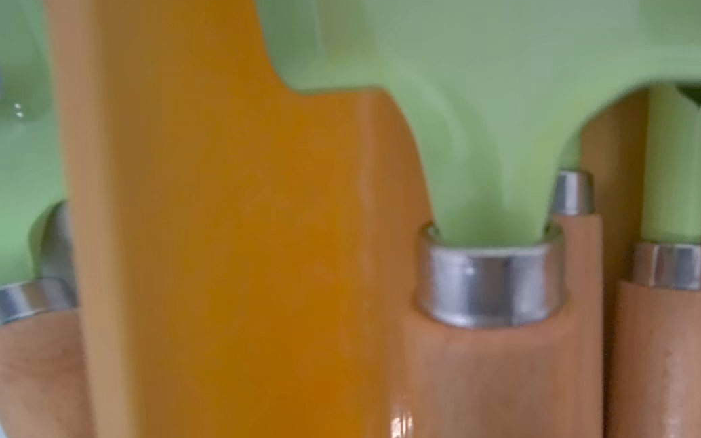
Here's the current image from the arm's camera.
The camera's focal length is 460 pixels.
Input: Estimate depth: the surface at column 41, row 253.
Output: From the lens, the surface at column 41, row 253 is about 13.7 cm away.
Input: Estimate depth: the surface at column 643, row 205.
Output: From the lens, the surface at column 643, row 205 is about 9.3 cm away.
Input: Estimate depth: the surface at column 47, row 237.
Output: From the lens, the surface at column 47, row 237 is about 13.6 cm away.
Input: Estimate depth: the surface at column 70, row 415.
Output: From the lens, the surface at column 70, row 415 is about 11.6 cm away.
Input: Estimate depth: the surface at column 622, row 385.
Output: From the lens, the surface at column 622, row 385 is about 8.8 cm away.
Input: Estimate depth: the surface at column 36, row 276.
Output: From the lens, the surface at column 36, row 276 is about 13.6 cm away.
